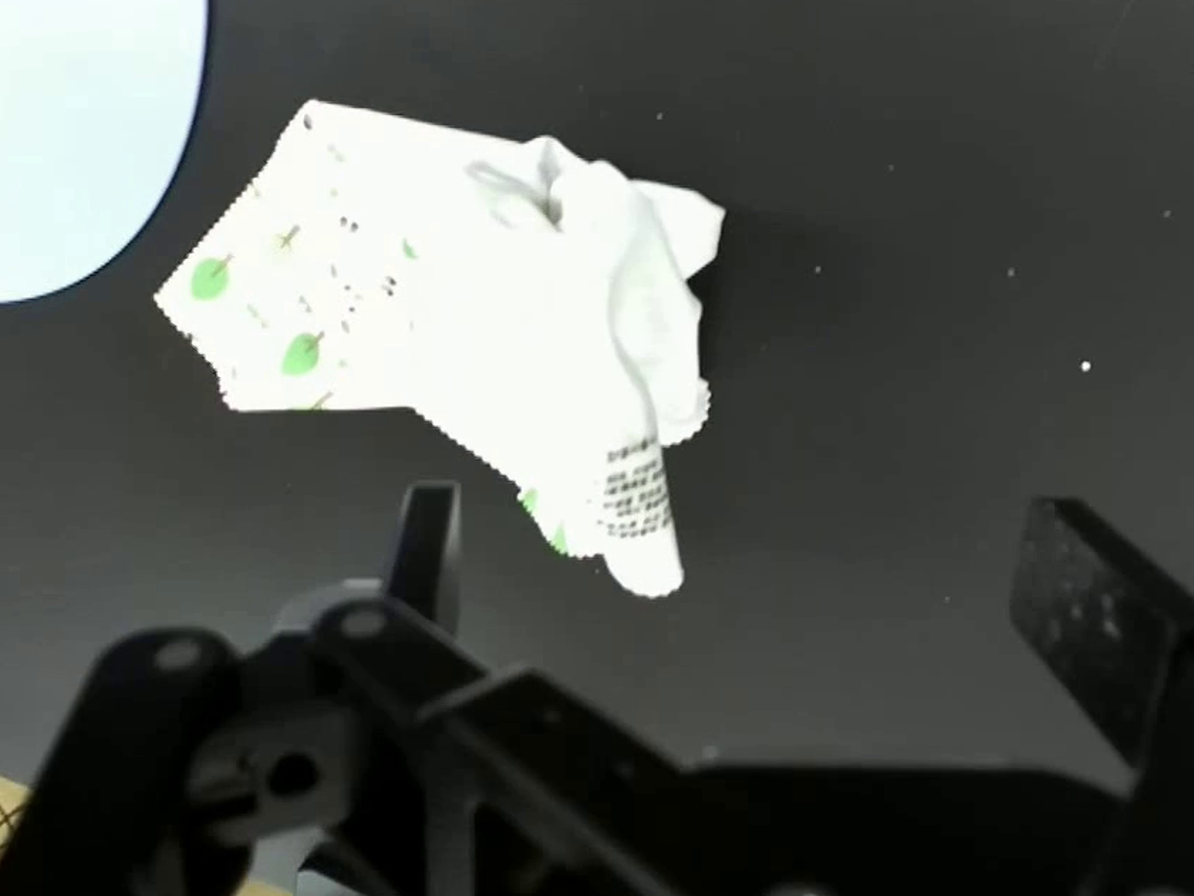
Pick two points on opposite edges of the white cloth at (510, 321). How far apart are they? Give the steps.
True size ≈ 15.8 cm
Edges: (239, 197), (707, 412)
Apparent size = √((707 − 239)² + (412 − 197)²) = 515 px
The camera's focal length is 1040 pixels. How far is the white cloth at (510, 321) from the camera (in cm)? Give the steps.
Distance from the camera = focal length × true size ÷ apparent size = 1040 × 15.8 ÷ 515 = 31.9 cm
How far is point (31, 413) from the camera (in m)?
0.399
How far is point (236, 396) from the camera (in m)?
0.353
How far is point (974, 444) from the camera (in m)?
0.282
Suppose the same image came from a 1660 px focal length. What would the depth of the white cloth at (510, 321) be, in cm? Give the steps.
Distance from the camera = focal length × true size ÷ apparent size = 1660 × 15.8 ÷ 515 = 50.9 cm
